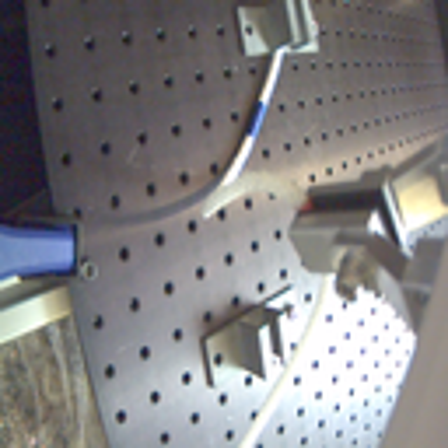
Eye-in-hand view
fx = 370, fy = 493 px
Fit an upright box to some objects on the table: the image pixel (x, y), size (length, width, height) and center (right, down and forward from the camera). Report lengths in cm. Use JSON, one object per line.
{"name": "gray metal bracket", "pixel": [257, 341], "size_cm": [9.1, 4.6, 3.0], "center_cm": [3.3, 7.0, 26.4]}

